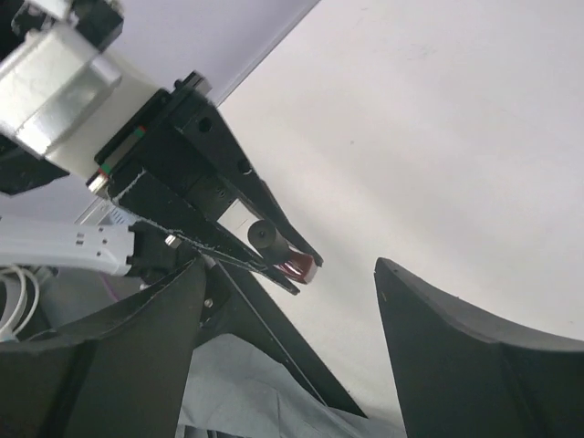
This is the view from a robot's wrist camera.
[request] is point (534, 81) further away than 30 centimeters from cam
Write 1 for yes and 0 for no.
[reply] 1
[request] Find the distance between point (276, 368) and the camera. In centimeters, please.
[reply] about 48.5 centimeters
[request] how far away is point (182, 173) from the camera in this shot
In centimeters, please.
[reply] about 20.1 centimeters
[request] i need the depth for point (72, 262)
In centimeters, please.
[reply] about 44.8 centimeters
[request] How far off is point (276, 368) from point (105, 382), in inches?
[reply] about 17.6 inches
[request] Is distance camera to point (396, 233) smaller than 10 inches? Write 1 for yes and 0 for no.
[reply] 0
